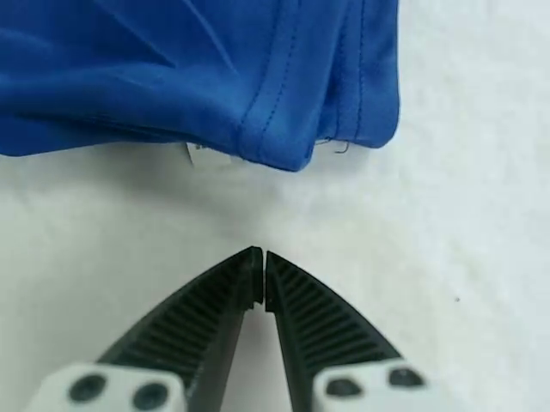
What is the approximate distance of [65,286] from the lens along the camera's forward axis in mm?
148

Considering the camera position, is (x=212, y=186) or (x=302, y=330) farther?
(x=212, y=186)

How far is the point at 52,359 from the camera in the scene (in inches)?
5.77

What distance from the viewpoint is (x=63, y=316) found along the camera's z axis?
0.148m

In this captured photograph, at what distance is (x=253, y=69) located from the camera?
114 mm

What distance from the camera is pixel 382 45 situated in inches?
4.72

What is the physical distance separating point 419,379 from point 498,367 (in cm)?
6.7

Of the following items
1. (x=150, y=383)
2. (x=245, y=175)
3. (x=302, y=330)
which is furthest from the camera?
(x=245, y=175)

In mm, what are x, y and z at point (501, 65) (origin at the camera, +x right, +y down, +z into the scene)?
(74, -48, 132)

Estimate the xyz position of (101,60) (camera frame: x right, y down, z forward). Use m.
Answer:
(-0.059, -0.047, 0.126)

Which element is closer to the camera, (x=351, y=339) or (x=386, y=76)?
(x=351, y=339)

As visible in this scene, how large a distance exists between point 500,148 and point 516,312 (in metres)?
0.054

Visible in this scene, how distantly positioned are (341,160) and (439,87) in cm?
4.2

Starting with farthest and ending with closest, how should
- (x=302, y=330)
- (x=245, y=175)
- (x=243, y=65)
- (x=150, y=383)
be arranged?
1. (x=245, y=175)
2. (x=243, y=65)
3. (x=302, y=330)
4. (x=150, y=383)

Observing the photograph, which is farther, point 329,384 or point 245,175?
point 245,175

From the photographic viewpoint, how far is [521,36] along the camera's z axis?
13.2cm

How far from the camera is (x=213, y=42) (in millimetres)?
117

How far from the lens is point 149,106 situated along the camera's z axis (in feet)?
0.372

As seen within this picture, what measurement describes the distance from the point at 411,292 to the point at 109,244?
0.364ft

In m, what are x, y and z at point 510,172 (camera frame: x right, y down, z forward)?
(0.075, -0.011, 0.129)

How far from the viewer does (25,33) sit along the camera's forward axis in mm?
129

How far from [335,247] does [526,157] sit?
2.74 inches

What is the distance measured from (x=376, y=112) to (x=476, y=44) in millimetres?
50
